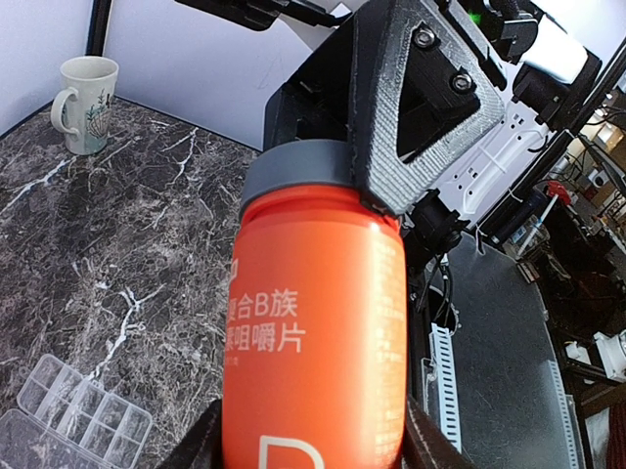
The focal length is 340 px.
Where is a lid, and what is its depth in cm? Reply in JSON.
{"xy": [303, 161], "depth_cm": 8.7}
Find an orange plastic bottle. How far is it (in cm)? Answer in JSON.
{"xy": [316, 366], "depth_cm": 6.6}
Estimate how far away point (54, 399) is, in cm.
23.4
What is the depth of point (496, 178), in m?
0.423
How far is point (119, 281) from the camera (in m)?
0.351
